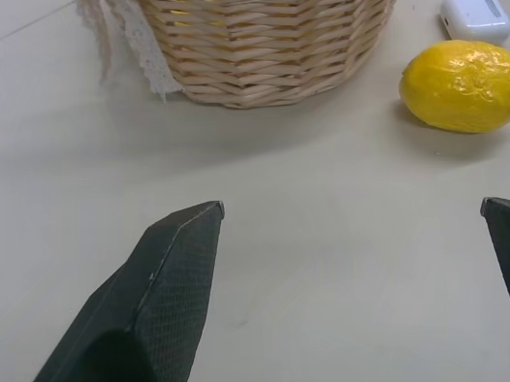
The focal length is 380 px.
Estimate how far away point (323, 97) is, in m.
0.264
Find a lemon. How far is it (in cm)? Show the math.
Pixel: (462, 85)
Edge pixels: (464, 41), (464, 131)
Size in pixels = 131 - 41 = 90 px
Real size ≈ 5.3 cm
Distance = focal length * real size / size in pixels = 380 * 5.3 / 90 = 22.4 cm
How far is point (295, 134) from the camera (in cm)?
25.0
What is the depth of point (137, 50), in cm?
22.3
